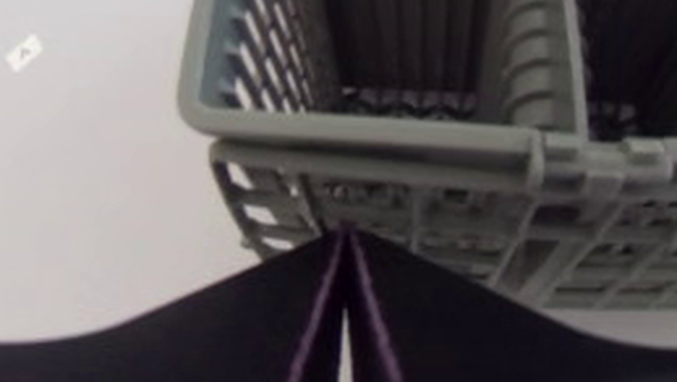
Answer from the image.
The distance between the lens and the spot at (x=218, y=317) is 2.5 inches.
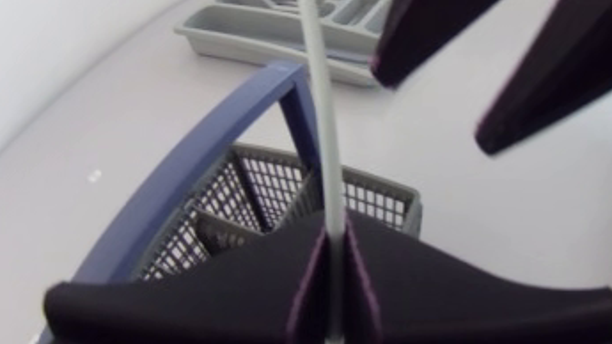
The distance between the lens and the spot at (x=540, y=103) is 3.0 inches.
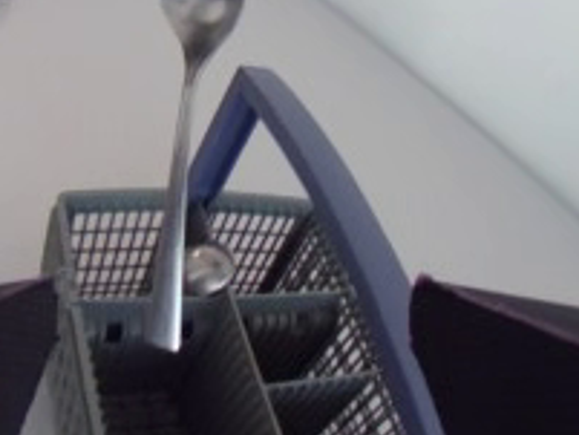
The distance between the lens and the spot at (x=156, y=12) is 27.3 inches.
